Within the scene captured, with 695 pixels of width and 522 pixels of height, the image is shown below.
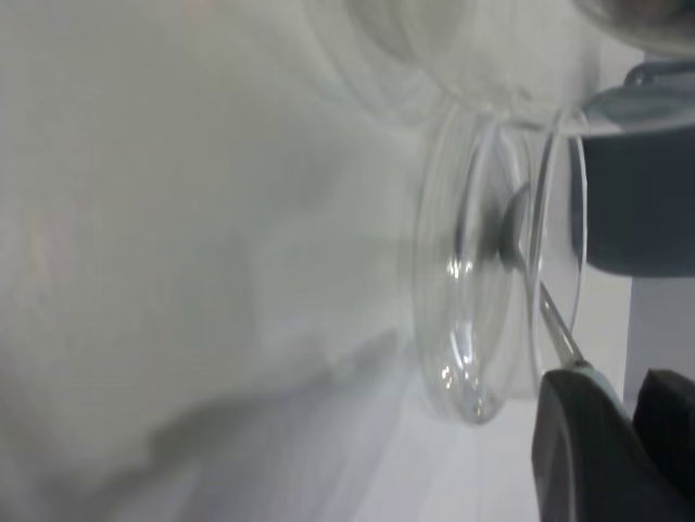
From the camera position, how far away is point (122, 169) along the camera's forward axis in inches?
3.00

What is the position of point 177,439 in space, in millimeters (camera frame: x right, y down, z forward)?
(-23, 23, 89)

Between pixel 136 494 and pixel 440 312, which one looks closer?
pixel 136 494

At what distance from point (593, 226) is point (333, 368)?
24.4cm

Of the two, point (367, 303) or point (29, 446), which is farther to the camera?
point (367, 303)

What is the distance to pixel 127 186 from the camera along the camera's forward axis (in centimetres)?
7.7

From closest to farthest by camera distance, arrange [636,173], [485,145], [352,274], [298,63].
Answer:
1. [298,63]
2. [352,274]
3. [485,145]
4. [636,173]

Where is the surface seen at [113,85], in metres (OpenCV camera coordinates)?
(-0.027, -0.020, 0.074)

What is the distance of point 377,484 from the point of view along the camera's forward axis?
149mm

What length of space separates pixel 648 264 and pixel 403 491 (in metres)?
0.22

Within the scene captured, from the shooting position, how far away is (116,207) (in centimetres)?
7.6

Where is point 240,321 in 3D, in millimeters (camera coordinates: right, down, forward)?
(-17, 8, 98)

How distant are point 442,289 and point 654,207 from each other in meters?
0.18

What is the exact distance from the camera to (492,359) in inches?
8.77

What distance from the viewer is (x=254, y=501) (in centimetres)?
10.6

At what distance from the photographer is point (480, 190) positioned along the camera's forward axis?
0.20 meters

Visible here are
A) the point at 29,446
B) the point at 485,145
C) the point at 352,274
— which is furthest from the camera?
the point at 485,145

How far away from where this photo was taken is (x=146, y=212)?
80 mm

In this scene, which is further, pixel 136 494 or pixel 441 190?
pixel 441 190

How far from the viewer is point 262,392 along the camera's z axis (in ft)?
0.34

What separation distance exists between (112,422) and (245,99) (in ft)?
0.15

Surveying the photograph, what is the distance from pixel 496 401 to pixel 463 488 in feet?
0.12

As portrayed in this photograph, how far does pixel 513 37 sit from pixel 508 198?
2.01 inches
